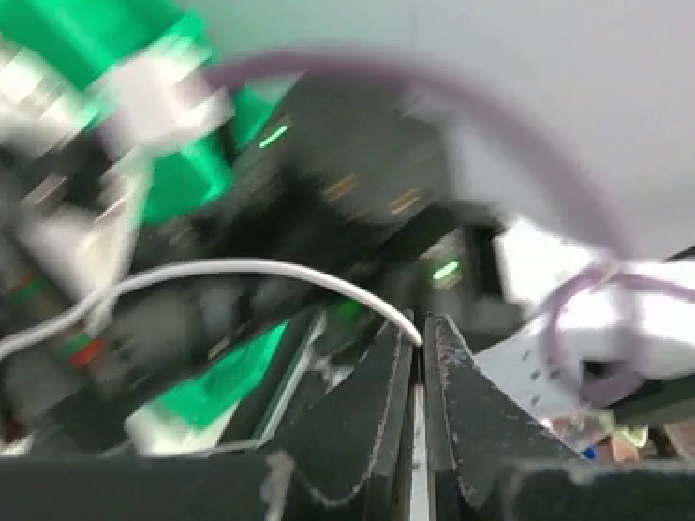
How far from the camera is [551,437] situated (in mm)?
82

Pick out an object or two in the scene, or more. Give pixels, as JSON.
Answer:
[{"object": "white cable", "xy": [225, 267]}]

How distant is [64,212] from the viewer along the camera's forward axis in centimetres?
19.2

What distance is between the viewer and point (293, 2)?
0.76 metres

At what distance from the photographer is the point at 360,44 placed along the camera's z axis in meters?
0.77

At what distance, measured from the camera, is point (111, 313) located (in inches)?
9.36

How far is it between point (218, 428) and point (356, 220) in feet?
1.67

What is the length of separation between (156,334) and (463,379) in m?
0.17

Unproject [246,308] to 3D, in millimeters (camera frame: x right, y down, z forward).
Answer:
(-36, 17, 274)

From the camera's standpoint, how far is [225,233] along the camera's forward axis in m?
0.26

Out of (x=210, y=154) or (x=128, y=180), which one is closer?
(x=128, y=180)

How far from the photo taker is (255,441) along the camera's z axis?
709 mm

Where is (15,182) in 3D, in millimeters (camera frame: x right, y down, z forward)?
(-76, -18, 178)

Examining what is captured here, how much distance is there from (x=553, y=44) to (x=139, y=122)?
60.3cm

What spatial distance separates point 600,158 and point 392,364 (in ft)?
2.30

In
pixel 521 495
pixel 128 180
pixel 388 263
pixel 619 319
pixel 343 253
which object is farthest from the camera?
pixel 619 319

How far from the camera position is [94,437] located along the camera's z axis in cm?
21.5

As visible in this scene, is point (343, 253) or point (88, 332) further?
point (343, 253)
